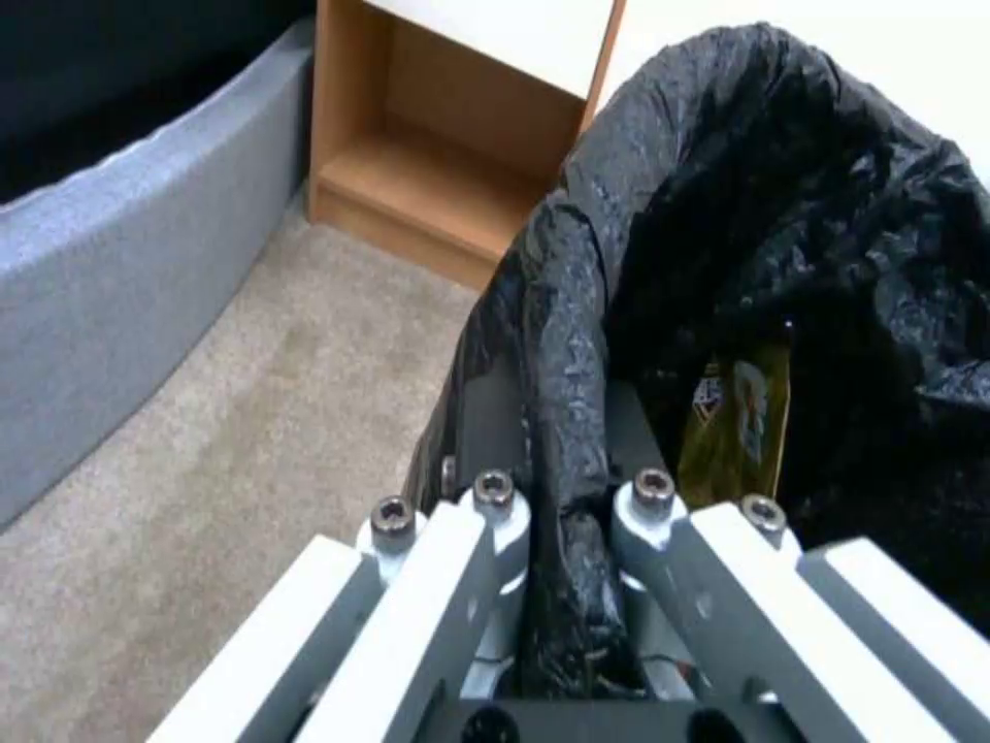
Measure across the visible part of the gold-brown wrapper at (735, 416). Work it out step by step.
Actual span ≈ 3.9 cm
Opposite edges: (689, 411), (786, 423)
Span in the image = √((786 − 689)² + (423 − 411)²) = 98 px
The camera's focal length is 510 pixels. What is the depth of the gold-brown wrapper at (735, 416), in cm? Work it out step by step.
Depth = focal length × actual span / span in the image = 510 × 3.9 / 98 = 20.3 cm
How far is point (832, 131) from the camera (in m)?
0.162
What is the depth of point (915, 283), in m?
0.178
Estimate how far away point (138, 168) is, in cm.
47.3
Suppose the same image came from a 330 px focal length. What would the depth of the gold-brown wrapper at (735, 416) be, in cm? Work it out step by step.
Depth = focal length × actual span / span in the image = 330 × 3.9 / 98 = 13.1 cm
